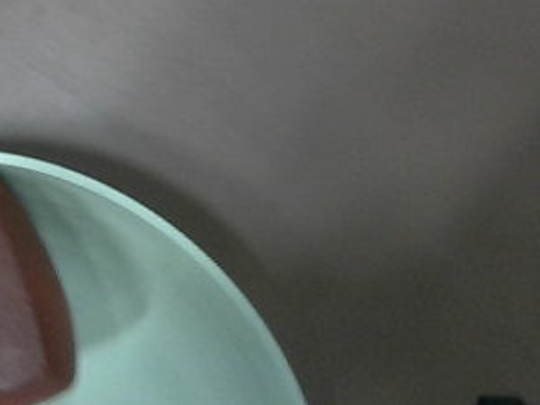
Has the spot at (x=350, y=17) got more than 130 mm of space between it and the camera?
yes

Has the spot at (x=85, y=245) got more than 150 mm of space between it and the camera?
yes

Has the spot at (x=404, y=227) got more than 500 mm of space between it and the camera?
no

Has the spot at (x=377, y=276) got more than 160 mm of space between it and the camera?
yes

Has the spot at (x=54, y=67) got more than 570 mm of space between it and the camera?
no

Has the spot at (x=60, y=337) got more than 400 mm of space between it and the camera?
no

